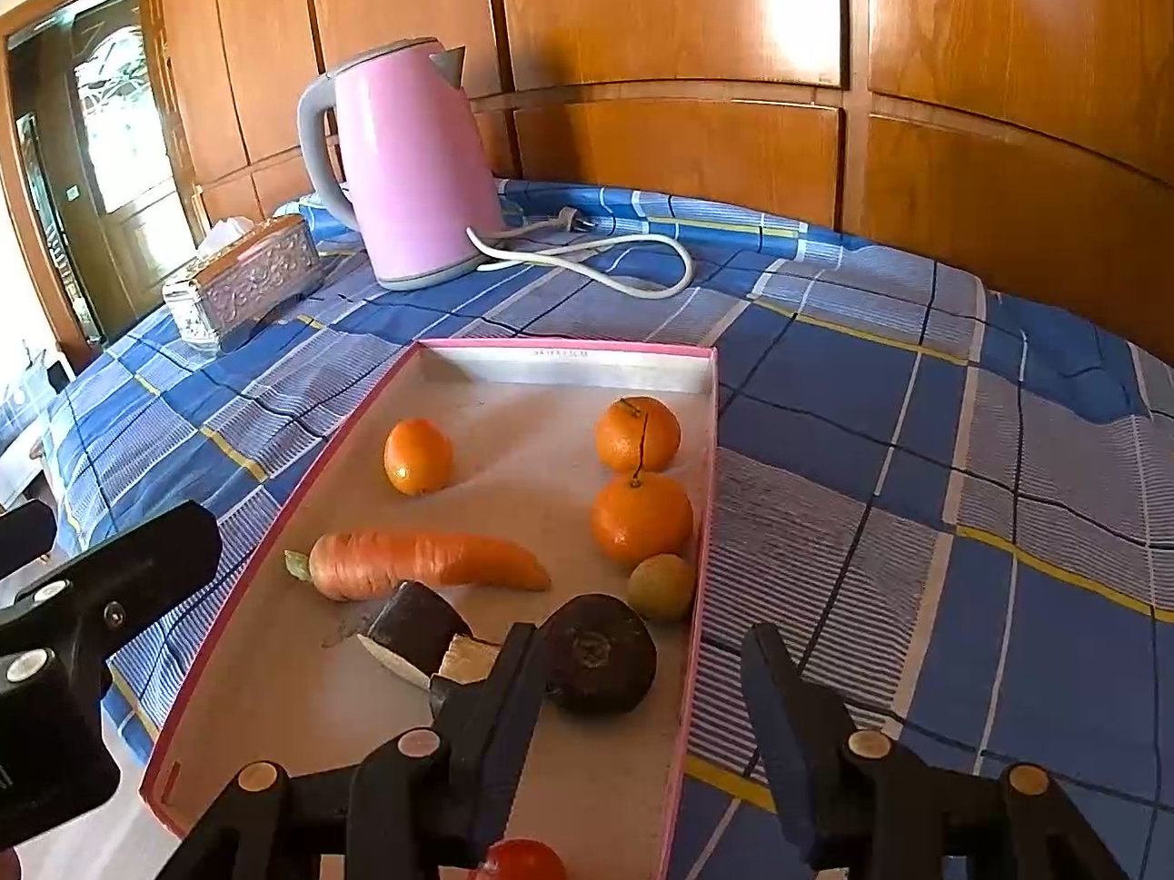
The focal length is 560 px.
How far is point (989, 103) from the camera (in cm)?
31.5
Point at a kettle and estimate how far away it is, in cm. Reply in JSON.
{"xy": [419, 179], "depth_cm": 41.9}
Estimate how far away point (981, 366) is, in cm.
33.1
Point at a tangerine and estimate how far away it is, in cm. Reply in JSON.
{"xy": [636, 433], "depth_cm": 25.0}
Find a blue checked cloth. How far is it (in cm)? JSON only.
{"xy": [995, 524], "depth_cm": 24.3}
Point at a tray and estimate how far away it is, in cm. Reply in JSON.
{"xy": [278, 687], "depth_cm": 18.7}
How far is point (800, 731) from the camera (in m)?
0.082
